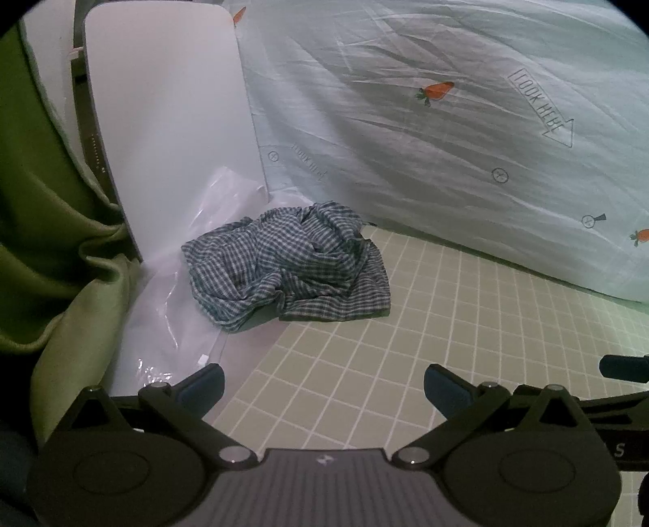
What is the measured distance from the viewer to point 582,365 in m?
0.32

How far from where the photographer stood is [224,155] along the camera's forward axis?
580 millimetres

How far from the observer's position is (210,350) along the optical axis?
0.38m

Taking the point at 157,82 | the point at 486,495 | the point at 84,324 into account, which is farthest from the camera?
the point at 157,82

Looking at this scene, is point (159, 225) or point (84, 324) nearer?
point (84, 324)

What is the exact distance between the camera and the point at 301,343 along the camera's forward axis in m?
0.39

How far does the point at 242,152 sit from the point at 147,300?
0.42 metres

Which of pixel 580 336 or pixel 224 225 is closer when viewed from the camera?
pixel 580 336

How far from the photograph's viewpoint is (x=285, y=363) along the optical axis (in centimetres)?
35.9

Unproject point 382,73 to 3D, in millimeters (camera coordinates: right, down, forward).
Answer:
(96, -385, 418)

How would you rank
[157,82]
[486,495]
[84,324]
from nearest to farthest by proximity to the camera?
1. [486,495]
2. [84,324]
3. [157,82]

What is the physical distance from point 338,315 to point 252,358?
0.432 ft

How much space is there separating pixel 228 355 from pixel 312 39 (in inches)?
23.18

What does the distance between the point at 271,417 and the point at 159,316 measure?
229mm

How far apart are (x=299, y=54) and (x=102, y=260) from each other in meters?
0.53

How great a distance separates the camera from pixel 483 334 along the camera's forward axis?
1.258 ft

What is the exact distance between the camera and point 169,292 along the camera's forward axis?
16.60 inches

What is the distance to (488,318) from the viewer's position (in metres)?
0.41

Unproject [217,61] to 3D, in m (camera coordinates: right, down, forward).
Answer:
(-0.240, -0.507, 0.480)

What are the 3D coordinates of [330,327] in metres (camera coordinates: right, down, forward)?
(0.004, 0.045, 0.408)

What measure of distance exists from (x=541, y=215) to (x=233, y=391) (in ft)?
1.82

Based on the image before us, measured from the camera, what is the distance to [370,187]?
586mm
